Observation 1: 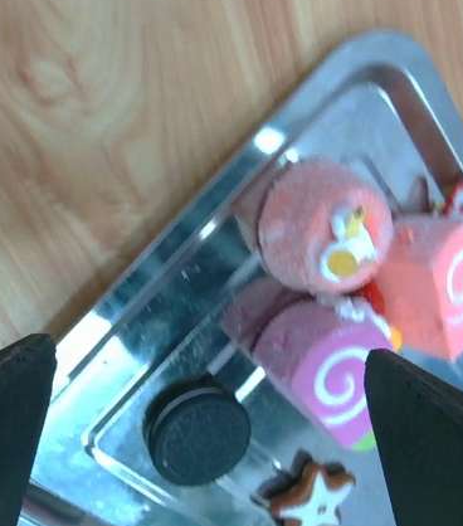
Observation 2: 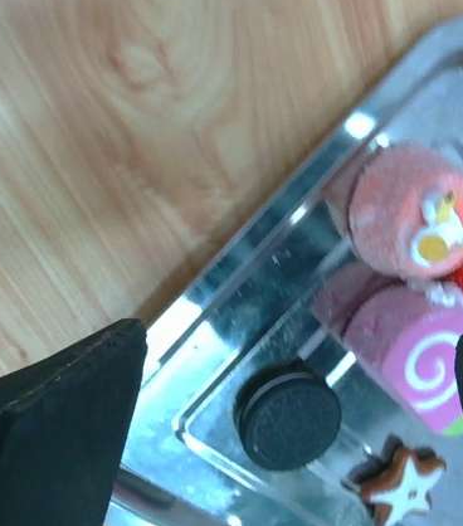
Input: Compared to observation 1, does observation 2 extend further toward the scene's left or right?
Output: left
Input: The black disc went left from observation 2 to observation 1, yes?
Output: yes
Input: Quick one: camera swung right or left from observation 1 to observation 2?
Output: left
